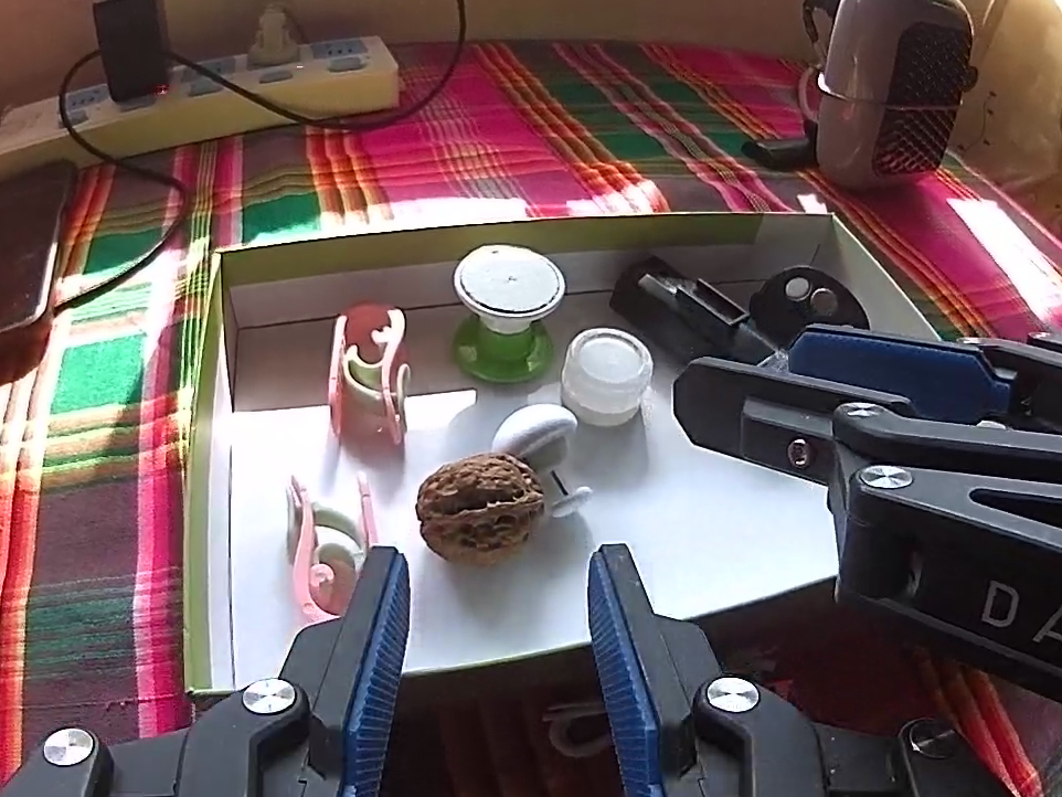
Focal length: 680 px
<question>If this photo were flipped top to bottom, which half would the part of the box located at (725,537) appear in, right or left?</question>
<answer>right</answer>
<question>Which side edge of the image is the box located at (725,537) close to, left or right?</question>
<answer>right</answer>
